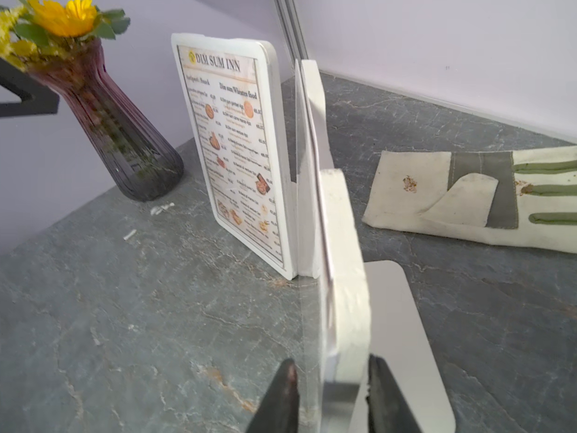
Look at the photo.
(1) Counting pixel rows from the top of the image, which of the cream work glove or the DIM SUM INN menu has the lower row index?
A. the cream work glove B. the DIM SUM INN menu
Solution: B
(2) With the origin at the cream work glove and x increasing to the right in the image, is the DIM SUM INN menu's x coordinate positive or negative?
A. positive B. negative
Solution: B
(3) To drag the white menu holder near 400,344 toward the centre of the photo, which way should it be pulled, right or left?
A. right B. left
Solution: B
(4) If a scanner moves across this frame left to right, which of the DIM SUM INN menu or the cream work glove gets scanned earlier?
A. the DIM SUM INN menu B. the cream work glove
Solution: A
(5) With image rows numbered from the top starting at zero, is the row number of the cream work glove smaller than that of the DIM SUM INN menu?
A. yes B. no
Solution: B
